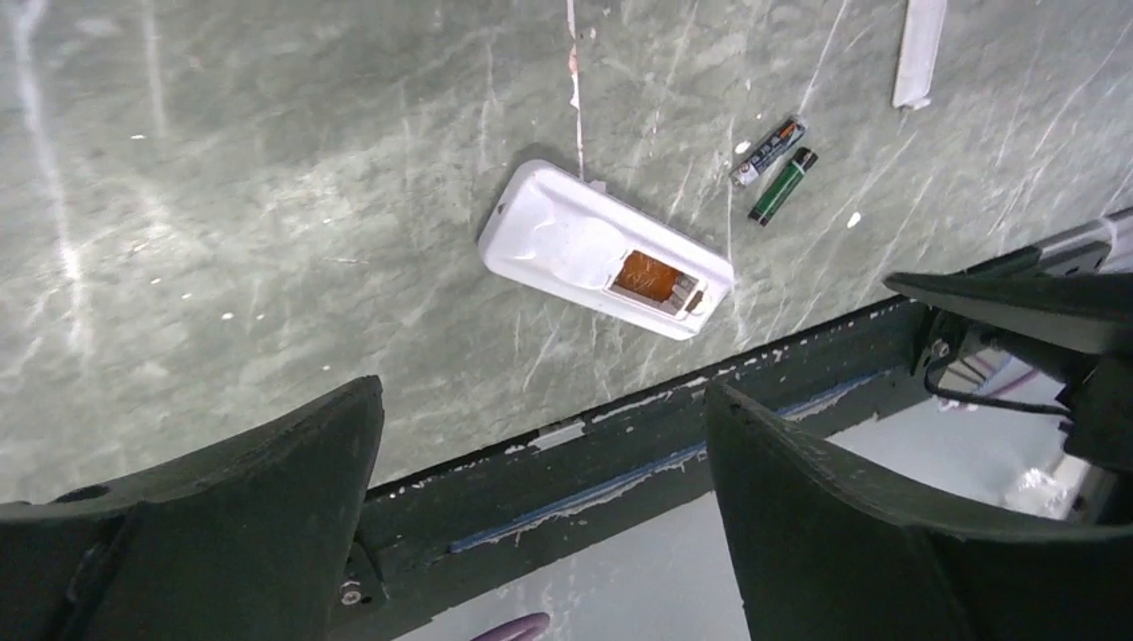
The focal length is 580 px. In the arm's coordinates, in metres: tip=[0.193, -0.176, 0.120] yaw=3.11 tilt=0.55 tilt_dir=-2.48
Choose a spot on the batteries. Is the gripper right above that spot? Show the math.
Batteries: pixel (784, 184)
Going straight down, the gripper lands at: (436, 238)
Error right in the image ≈ 0.174 m
Error up in the image ≈ 0.003 m
Image right, in the arm's axes = (cos(yaw), sin(yaw)) = (cos(3.11), sin(3.11)) = (-1.000, 0.032)
Image up, in the arm's axes = (-sin(yaw), cos(yaw)) = (-0.032, -1.000)
Move = error right × image right + error up × image up = 0.174 × (-1.000, 0.032) + 0.003 × (-0.032, -1.000) = (-0.174, 0.003) m
Target = tip + move = (0.193, -0.176) + (-0.174, 0.003) = (0.019, -0.173) m
Distance to move = √((-0.174)² + 0.003²) = 0.174 m
Lined up (within 0.02 m)? 0.174 ≥ 0.02, so no
